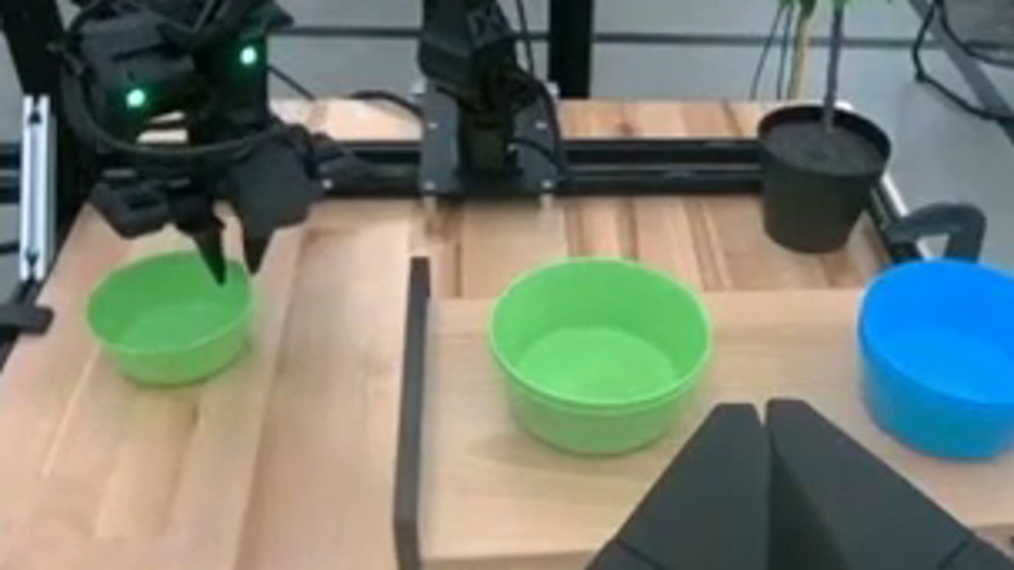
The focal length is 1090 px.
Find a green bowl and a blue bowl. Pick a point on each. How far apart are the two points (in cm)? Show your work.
Green bowl: pixel (598, 325), depth ≈ 63.2 cm
Blue bowl: pixel (962, 335), depth ≈ 63.1 cm
Gap in the image plane ≈ 21.2 cm
Depth gap = 63.2 - 63.1 = 0.1 cm
Distance = sqrt(gap in the image plane^2 + depth gap^2) = sqrt(21.2^2 + 0.1^2) = 21.2 cm
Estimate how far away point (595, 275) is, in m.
0.624
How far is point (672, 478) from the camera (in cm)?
8.5
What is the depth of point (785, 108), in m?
1.003
